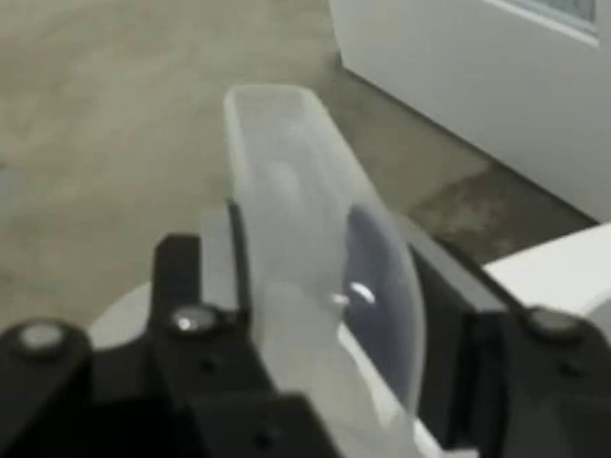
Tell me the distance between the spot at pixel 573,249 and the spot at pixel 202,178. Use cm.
164

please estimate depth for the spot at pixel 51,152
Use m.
2.32

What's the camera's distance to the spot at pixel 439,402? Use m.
0.15

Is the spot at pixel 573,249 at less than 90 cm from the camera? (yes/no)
Yes.

